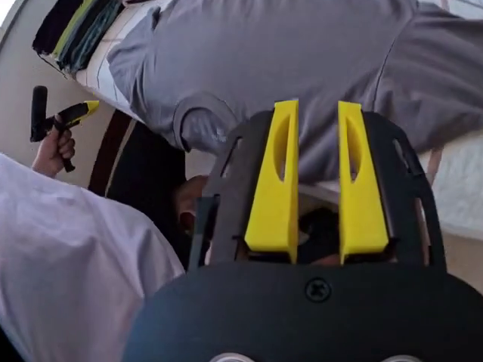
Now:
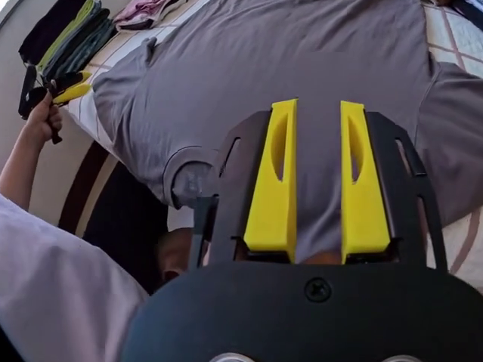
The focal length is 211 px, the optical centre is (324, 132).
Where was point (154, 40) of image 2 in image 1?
[158, 9]
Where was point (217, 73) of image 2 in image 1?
[212, 31]
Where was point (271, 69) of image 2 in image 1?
[257, 22]
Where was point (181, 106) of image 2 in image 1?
[184, 63]
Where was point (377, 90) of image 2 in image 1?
[350, 32]
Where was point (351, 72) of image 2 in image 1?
[328, 17]
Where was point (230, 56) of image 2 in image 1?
[223, 15]
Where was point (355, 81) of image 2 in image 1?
[331, 26]
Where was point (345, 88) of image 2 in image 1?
[321, 33]
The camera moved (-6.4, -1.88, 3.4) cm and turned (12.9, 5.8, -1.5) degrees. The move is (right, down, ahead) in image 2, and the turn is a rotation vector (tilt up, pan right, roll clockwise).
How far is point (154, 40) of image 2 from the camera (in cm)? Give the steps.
In image 1: (158, 9)
Lens distortion: too large to triangulate
Depth by eye ≈ 39.3 cm
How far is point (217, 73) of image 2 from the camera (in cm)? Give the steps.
In image 1: (212, 31)
Lens distortion: too large to triangulate
Depth by eye ≈ 32.0 cm
